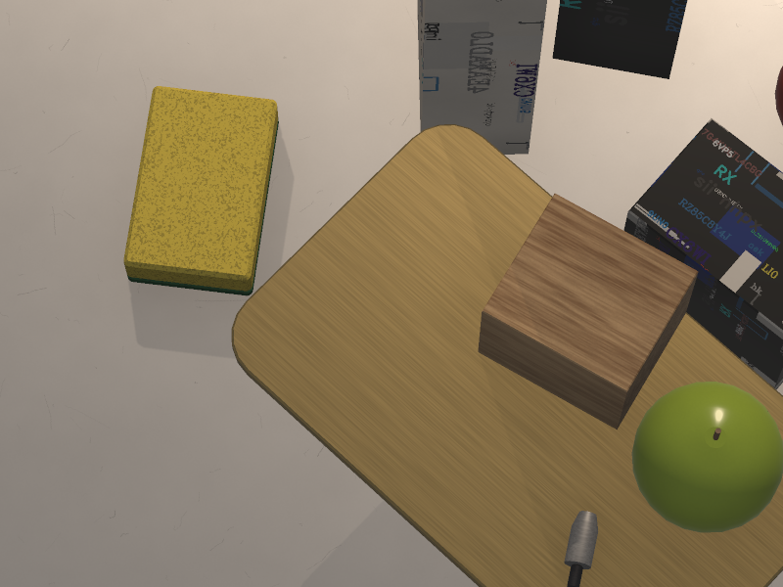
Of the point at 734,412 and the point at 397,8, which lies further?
the point at 397,8

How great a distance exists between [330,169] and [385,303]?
0.128 metres

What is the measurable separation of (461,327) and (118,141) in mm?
222

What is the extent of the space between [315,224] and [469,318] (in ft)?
0.429

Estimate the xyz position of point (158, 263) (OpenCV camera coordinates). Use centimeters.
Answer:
(-11.2, -1.4, 134.4)

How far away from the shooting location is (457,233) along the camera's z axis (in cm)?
129.3

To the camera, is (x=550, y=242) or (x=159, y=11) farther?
(x=159, y=11)

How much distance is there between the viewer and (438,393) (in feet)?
4.157

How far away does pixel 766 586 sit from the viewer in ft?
4.064

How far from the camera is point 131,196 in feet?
4.537

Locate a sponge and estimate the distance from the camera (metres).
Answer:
(202,191), 1.357 metres

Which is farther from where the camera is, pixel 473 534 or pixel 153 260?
pixel 153 260

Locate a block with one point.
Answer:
(585, 310)

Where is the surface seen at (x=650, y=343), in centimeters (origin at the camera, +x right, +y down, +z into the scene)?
(11.2, 2.2, 121.4)

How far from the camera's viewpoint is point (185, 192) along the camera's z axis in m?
1.356

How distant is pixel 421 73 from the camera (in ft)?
4.398

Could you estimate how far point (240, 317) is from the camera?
1.279m

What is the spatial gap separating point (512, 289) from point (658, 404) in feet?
0.264

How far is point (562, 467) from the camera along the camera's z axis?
125.6 centimetres
